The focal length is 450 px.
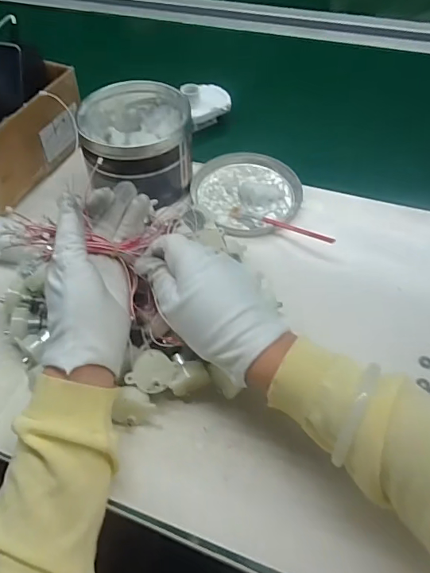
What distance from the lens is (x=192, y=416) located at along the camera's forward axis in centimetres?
38.5

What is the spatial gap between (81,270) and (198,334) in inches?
3.95

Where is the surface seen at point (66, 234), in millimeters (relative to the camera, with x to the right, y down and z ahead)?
(-116, -41, 336)

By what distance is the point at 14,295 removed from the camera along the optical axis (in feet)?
1.362

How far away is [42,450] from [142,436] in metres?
0.091

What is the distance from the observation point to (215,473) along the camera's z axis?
1.186ft

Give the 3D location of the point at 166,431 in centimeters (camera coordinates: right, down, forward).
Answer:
(-4.1, 11.5, 37.8)

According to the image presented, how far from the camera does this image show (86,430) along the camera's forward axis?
31.6 cm

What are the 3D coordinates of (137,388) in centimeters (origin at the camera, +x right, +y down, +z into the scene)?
(-6.2, 7.9, 36.3)

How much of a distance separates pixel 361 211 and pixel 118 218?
272 millimetres

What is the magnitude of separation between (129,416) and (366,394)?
18.0 cm

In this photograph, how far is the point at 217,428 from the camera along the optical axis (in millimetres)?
379

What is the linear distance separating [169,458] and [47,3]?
916 mm

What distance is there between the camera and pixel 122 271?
380 mm

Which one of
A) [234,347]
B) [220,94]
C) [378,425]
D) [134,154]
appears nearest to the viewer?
[378,425]

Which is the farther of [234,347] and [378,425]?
[234,347]

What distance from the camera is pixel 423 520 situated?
286mm

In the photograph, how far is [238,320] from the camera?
0.339 metres

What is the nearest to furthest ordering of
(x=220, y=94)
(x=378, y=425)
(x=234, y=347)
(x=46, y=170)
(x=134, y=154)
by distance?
(x=378, y=425)
(x=234, y=347)
(x=134, y=154)
(x=46, y=170)
(x=220, y=94)

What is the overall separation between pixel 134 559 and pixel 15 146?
56.1cm

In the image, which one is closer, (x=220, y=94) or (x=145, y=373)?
(x=145, y=373)

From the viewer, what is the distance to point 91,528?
320mm

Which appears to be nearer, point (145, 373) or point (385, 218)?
point (145, 373)
